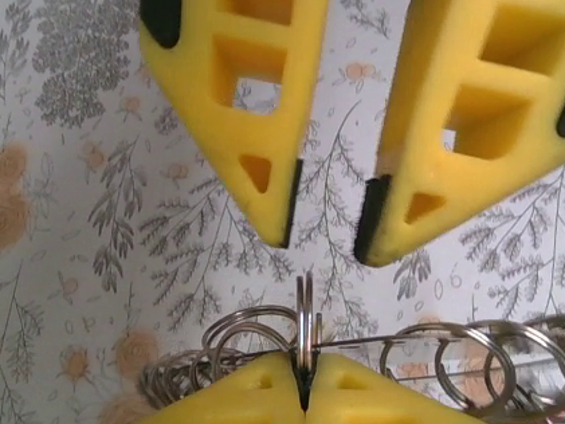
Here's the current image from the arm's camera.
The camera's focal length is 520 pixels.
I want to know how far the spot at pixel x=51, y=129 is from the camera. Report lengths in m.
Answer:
The depth is 0.382 m.
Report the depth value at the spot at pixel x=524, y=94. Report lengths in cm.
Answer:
About 7.0 cm from the camera.
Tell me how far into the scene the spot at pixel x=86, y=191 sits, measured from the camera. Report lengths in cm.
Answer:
36.0 cm.
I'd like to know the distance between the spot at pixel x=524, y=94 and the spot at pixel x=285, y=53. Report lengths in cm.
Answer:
Estimated: 3.3 cm.
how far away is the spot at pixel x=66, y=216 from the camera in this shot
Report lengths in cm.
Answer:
35.5 cm, roughly.
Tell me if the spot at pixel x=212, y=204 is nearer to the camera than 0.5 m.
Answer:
yes
